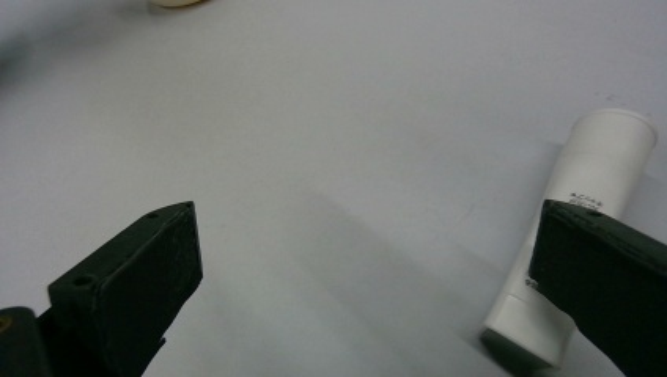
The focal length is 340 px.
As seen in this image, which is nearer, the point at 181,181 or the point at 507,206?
the point at 507,206

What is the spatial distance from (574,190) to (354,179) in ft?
0.27

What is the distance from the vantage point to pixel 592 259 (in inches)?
2.64

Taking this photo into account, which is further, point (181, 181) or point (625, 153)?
point (181, 181)

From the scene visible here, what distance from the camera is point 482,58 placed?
173 millimetres

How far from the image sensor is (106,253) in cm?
6.4

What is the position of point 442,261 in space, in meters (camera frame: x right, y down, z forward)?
(0.040, 0.027, 0.125)

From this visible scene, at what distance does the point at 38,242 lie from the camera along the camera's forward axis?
0.18 m

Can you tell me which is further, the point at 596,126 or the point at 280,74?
the point at 280,74

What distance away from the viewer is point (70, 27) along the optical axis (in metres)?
0.31

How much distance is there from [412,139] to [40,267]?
191mm

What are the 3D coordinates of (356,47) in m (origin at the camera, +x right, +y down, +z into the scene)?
(0.014, -0.083, 0.201)

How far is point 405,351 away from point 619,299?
0.217ft

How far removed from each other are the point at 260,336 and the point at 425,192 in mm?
85

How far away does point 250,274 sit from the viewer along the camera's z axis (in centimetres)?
14.0

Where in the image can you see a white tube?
(603, 165)

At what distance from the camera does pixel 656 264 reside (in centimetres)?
5.7

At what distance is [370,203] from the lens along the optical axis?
145mm
